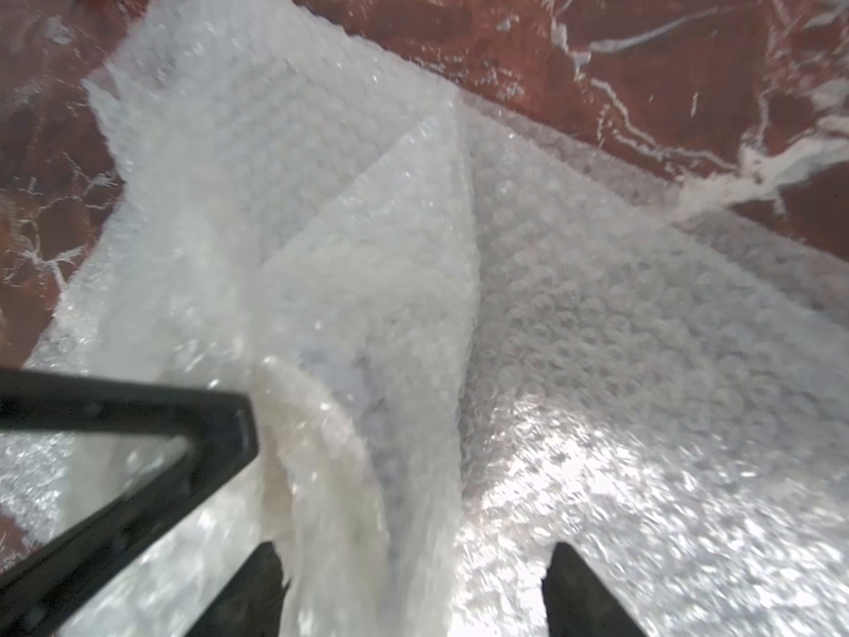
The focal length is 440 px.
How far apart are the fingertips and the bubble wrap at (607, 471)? That's about 10.6 centimeters.
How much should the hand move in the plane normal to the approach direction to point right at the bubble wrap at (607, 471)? It's 7.6 centimeters to the right and 3.8 centimeters down.
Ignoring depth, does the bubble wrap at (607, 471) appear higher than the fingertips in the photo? Yes.
